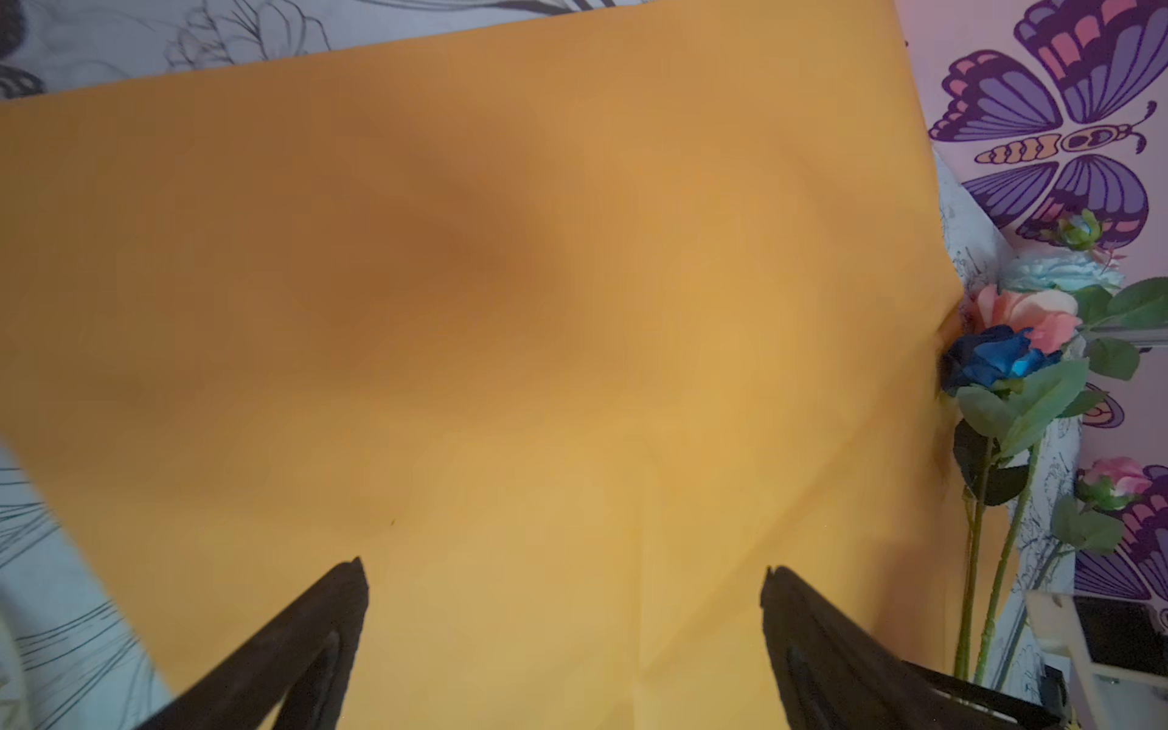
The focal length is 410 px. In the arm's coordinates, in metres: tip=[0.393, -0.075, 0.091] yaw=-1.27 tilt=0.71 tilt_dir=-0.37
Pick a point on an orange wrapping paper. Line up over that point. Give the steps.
Orange wrapping paper: pixel (496, 310)
Going straight down, the gripper lands at: (459, 504)
Offset right in the image: about 0.014 m
Offset up in the image: about 0.076 m
Image right, in the arm's axes = (cos(yaw), sin(yaw)) = (cos(-1.27), sin(-1.27)) = (0.296, -0.955)
Image up, in the arm's axes = (-sin(yaw), cos(yaw)) = (0.955, 0.296)
Move = offset right * image right + offset up * image up = 0.014 * (0.296, -0.955) + 0.076 * (0.955, 0.296) = (0.077, 0.009) m
Target = tip + move = (0.393, -0.075) + (0.077, 0.009) = (0.470, -0.066) m
Length of the move = sqrt(0.077^2 + 0.009^2) = 0.078 m
Already lined up (within 0.02 m)? 0.078 >= 0.02, so no
